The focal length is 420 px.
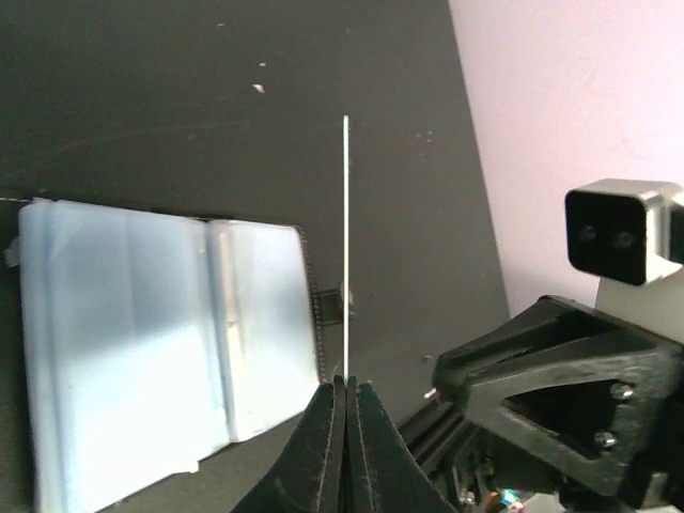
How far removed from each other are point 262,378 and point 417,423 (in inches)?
7.45

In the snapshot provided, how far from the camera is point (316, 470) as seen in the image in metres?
0.057

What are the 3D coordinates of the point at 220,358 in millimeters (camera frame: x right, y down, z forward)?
(-50, 41, 173)

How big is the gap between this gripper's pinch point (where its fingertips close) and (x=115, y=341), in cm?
8.8

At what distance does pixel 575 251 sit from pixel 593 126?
559 millimetres

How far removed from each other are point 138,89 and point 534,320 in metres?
0.204

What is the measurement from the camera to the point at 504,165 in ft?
2.332

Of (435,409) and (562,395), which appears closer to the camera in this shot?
(562,395)

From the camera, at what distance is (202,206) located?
0.631 feet

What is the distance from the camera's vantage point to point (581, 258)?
19.8 cm

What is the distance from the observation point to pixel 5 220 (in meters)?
0.128

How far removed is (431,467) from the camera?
336mm

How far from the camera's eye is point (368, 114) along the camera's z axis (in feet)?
1.162

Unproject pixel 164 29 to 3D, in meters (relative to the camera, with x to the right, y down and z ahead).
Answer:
(-0.083, -0.107, 0.192)

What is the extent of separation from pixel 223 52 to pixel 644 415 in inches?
10.12

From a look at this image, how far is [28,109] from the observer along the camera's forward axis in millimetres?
139

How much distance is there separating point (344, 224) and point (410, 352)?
0.406ft

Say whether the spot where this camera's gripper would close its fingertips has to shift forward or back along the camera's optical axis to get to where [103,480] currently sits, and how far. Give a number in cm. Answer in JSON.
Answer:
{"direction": "forward", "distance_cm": 3.3}

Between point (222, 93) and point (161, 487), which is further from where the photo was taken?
point (222, 93)

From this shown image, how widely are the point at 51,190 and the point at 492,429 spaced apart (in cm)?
18.2

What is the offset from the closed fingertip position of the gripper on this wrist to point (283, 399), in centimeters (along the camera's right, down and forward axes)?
(-2.9, 3.4, 10.5)

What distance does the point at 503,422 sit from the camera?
0.532ft

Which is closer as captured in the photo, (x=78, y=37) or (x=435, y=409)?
(x=78, y=37)

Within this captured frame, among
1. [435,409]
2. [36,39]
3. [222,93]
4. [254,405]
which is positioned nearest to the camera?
[36,39]

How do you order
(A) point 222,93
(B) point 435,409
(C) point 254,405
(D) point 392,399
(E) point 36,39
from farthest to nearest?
(B) point 435,409, (D) point 392,399, (A) point 222,93, (C) point 254,405, (E) point 36,39

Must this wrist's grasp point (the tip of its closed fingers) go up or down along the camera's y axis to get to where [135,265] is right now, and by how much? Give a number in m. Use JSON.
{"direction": "up", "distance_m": 0.031}

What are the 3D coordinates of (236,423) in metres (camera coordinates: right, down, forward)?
(-0.044, 0.068, 0.174)
